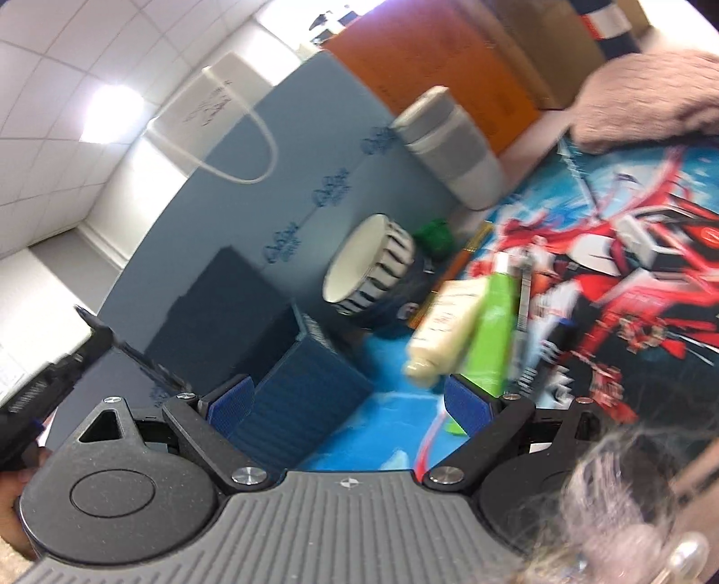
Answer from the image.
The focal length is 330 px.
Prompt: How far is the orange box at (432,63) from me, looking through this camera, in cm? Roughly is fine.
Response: 37 cm

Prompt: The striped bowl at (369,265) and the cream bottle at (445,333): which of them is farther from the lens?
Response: the striped bowl

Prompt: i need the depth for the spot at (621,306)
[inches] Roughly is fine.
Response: 7 in

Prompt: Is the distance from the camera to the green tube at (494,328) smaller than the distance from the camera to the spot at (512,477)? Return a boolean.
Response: false

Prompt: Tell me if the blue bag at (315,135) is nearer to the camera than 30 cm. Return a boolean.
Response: false

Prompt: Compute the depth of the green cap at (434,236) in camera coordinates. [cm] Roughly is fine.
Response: 36 cm

